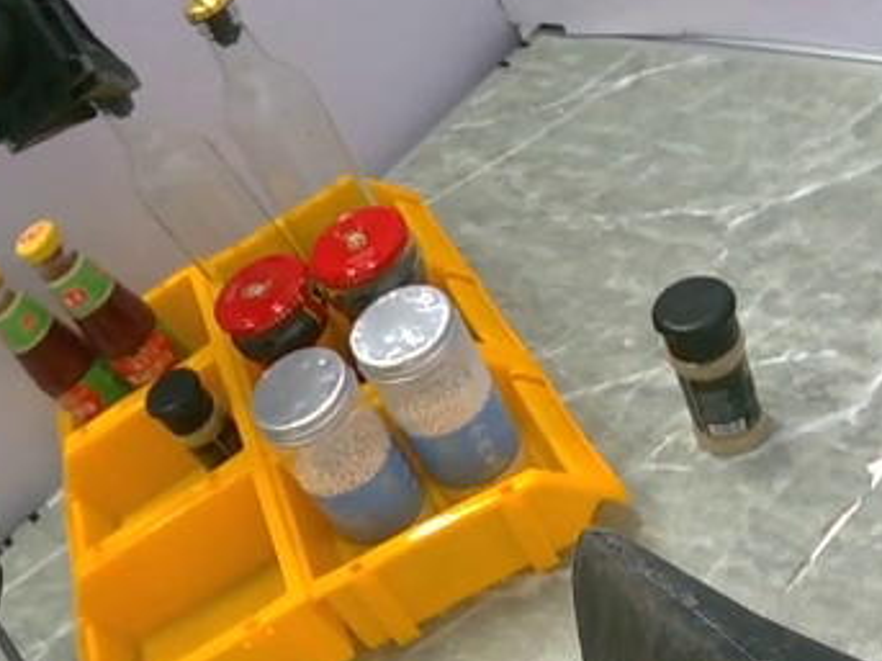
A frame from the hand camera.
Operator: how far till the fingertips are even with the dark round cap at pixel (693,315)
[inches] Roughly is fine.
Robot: About 11 inches
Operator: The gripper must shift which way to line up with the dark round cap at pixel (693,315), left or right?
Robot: Right
